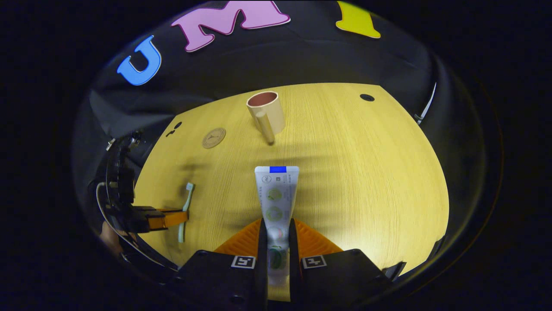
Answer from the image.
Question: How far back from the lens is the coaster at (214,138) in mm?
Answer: 412 mm

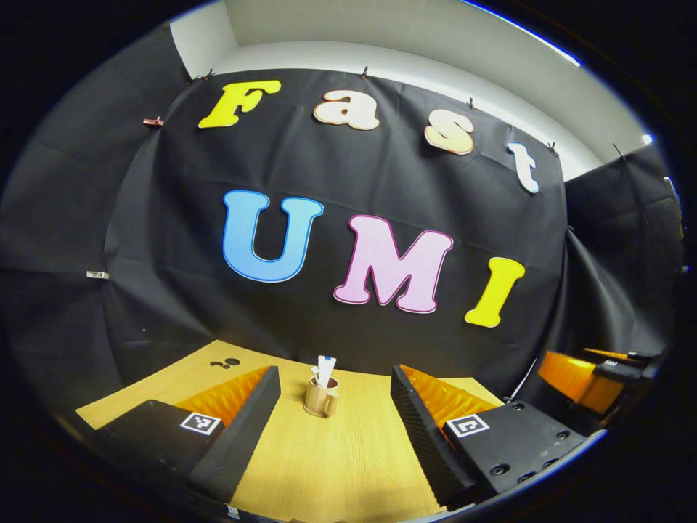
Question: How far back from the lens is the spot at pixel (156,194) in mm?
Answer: 629 mm

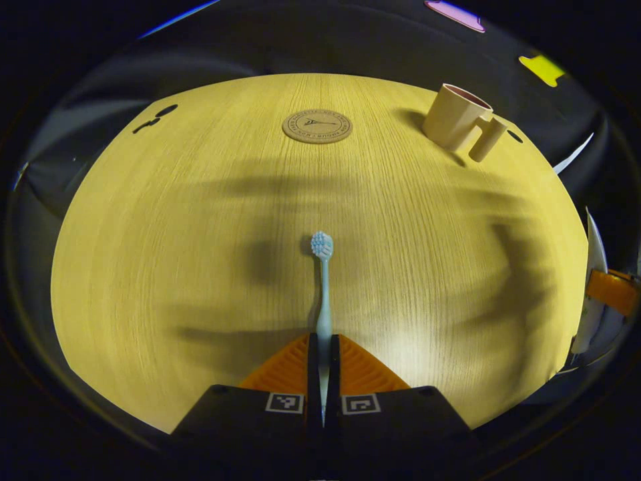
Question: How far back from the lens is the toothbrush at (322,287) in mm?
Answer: 152 mm

